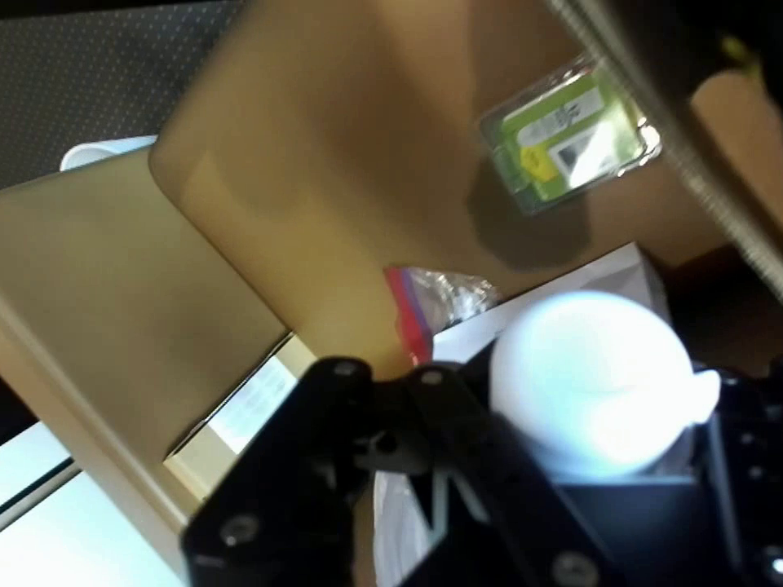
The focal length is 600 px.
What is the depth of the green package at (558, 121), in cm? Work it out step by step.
True size: about 9.4 cm
Opposite edges: (535, 83), (595, 182)
Apparent size = sqrt((595 - 535)^2 + (182 - 83)^2) = 116 px
Depth = focal length * true size / apparent size = 600 * 9.4 / 116 = 48.6 cm
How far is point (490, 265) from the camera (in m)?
0.59
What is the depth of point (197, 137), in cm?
68.3
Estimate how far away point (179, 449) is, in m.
0.64
